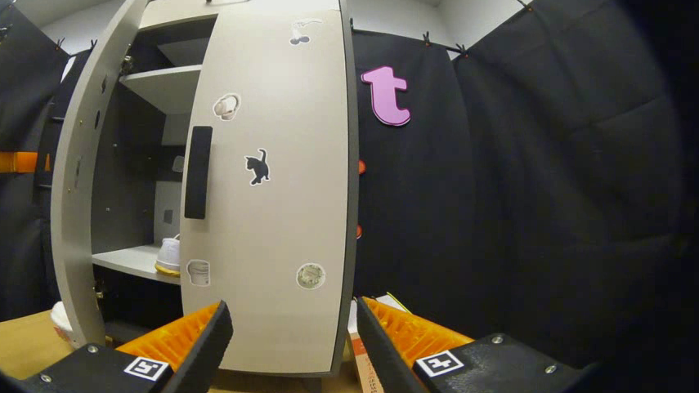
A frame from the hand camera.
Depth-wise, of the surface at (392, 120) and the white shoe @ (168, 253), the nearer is the white shoe @ (168, 253).
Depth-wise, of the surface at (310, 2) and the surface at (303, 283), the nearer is the surface at (303, 283).
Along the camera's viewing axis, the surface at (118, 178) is forty-three centimetres out.
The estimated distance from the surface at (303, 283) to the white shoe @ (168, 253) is twenty-seven centimetres.
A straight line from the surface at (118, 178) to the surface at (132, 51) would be thirty-seven centimetres long.
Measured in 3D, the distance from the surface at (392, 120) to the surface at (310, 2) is fifty-six centimetres.
